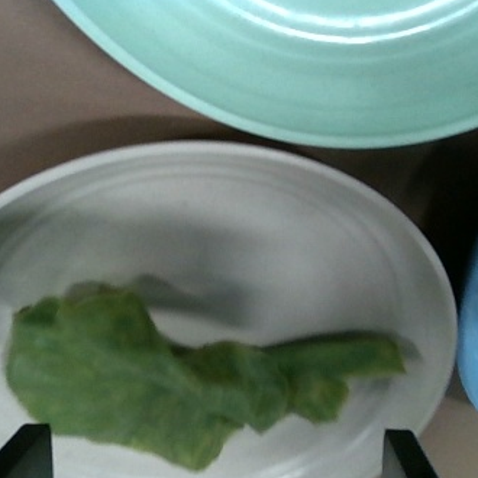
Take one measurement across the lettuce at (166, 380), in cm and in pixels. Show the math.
Real size ≈ 12.8 cm
Edges: (8, 351), (341, 412)
Size in the image = √((341 - 8)² + (412 - 351)²) = 339 px
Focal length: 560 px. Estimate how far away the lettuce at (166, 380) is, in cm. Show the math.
Depth = focal length · real size / size in the image = 560 · 12.8 / 339 = 21.1 cm
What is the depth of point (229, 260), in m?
0.199
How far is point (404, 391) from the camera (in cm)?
22.7
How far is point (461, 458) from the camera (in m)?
0.292
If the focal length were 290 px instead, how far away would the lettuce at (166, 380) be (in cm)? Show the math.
Depth = focal length · real size / size in the image = 290 · 12.8 / 339 = 10.9 cm
